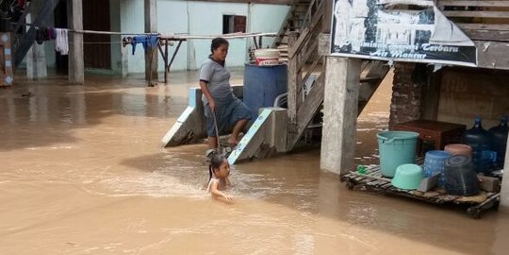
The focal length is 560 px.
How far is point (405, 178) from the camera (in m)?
6.094
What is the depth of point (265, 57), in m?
8.523
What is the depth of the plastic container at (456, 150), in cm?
619.3
